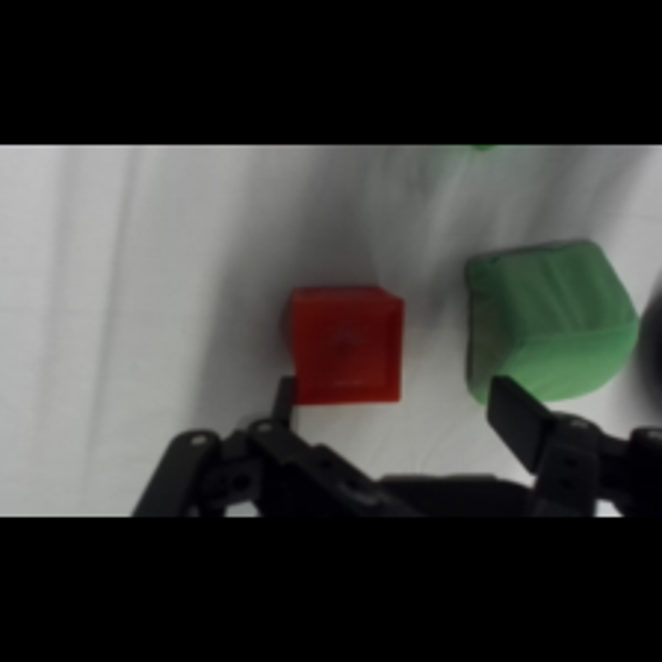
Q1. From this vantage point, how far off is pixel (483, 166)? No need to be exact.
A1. Close to 0.21 m.

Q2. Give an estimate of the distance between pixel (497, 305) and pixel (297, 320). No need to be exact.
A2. Looks like 0.11 m.

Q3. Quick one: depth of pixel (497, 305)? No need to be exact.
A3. About 0.20 m from the camera.

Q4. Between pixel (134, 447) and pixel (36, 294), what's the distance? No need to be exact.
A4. Just about 0.11 m.

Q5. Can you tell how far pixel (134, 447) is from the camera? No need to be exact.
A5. Approximately 0.24 m.

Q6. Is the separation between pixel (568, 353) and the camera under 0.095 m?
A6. No

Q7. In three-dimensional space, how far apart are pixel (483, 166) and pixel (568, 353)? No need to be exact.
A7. Somewhere around 0.12 m.

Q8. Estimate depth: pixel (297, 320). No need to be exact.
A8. About 0.17 m.

